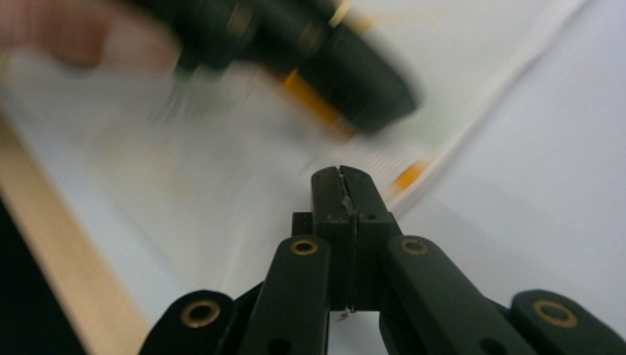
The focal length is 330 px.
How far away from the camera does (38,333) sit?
0.156m

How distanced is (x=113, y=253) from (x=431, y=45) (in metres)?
0.173

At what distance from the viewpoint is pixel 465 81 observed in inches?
5.44

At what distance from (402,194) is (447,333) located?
83mm

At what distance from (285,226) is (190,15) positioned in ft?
0.250

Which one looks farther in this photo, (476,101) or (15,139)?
(15,139)

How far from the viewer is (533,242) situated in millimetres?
110

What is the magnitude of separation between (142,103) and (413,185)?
0.474 ft

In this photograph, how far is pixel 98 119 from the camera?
6.90 inches

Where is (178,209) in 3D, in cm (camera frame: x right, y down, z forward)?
(-6.1, 1.5, 14.8)

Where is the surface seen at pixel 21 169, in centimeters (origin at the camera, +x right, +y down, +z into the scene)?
(-17.1, -0.5, 18.9)

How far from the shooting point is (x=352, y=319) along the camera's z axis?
10.1cm

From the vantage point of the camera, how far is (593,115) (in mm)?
124

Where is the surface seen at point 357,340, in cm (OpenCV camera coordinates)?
(1.4, 5.3, 10.5)

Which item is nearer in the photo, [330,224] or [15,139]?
[330,224]

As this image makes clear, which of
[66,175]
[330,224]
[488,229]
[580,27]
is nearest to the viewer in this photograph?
[330,224]

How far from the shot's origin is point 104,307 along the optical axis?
153mm

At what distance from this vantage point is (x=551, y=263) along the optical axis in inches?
4.21

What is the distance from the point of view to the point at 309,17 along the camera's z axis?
0.296ft

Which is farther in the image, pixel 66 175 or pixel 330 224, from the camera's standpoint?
pixel 66 175

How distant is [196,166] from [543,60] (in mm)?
158

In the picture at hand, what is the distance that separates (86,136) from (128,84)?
0.036m

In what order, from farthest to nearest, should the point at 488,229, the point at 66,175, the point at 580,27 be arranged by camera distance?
the point at 66,175 → the point at 580,27 → the point at 488,229
